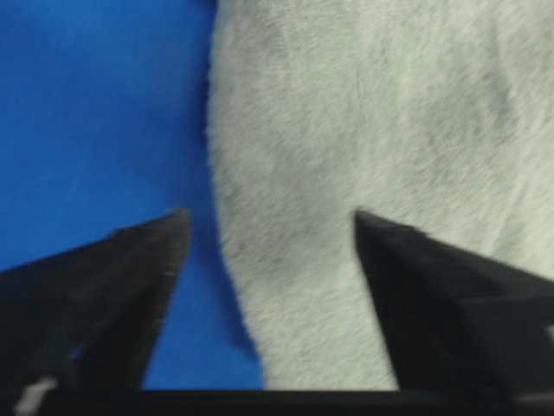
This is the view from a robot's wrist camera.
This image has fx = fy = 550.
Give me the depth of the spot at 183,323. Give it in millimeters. The spot at 183,323 sits about 219 mm away.
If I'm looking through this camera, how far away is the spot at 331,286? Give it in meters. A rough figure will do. Around 0.18 m.
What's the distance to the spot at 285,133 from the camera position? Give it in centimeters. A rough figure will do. About 17 cm from the camera.
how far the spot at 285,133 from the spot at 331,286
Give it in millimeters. approx 53 mm
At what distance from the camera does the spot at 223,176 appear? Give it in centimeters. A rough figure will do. About 17 cm from the camera.
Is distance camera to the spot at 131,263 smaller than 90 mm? No
